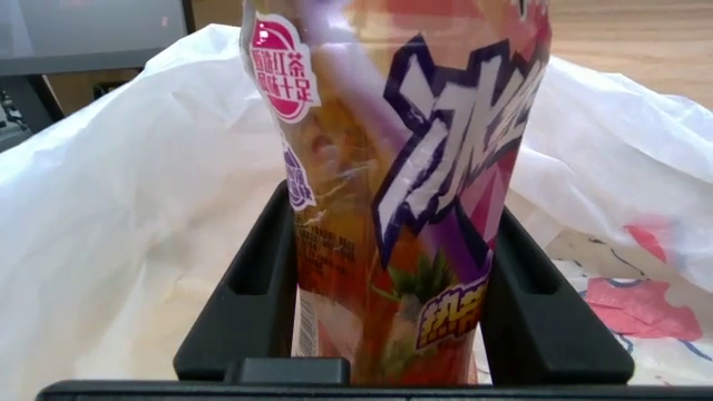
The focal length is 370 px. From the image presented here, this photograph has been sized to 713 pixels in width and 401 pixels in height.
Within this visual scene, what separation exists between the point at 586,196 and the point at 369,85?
0.579 ft

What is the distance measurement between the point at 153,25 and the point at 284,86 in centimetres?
34.4

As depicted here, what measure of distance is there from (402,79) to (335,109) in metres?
0.012

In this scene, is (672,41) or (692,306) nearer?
(692,306)

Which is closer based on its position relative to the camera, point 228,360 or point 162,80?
point 228,360

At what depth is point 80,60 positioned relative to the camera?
0.348 metres

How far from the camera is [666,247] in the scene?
6.73 inches

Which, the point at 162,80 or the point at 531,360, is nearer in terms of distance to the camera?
the point at 531,360

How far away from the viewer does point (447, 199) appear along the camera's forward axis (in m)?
0.071

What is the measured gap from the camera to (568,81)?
0.593ft

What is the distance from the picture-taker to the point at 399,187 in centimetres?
6.8

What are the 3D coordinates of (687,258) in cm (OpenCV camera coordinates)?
(15.1, 2.6, 16.5)

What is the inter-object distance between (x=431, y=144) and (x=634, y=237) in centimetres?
17.3

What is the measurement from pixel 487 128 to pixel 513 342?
0.148ft

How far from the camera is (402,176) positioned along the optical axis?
0.219 ft

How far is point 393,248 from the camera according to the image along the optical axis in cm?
7.4

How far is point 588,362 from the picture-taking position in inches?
2.54

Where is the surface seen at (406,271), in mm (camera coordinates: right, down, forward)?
(11, 15, 77)

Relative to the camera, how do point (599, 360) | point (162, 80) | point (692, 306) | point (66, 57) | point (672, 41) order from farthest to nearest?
point (66, 57) → point (672, 41) → point (692, 306) → point (162, 80) → point (599, 360)

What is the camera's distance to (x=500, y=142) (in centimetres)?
7.0

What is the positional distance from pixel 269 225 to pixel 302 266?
1.6 centimetres

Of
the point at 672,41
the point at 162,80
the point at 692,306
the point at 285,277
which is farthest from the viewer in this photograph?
the point at 672,41

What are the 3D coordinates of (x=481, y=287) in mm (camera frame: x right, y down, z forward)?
(31, 21, 88)
